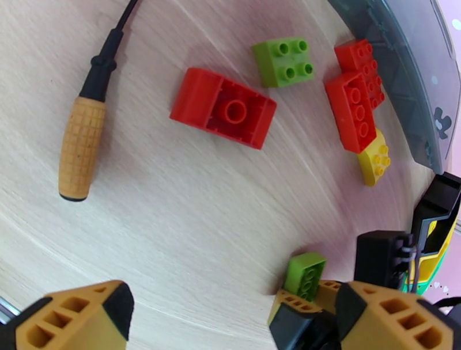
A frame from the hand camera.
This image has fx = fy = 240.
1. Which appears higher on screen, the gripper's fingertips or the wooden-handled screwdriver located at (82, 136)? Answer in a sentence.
The wooden-handled screwdriver located at (82, 136) is higher in the image.
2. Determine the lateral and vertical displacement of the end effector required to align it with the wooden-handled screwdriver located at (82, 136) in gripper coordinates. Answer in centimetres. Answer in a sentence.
To center the wooden-handled screwdriver located at (82, 136) on the tool axis, the gripper moves 7.7 cm to the left and 5.7 cm up.
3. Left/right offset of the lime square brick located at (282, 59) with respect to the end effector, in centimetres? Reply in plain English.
3.0 cm to the right to line up with the lime square brick located at (282, 59).
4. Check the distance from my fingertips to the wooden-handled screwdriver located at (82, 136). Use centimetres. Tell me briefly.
Looks like 10.5 cm.
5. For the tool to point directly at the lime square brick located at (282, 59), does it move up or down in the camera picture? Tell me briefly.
Needs to go up.
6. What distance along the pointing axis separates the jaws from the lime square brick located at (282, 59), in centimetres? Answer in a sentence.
That'd be 9.8 cm.
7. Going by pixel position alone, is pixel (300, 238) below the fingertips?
No.
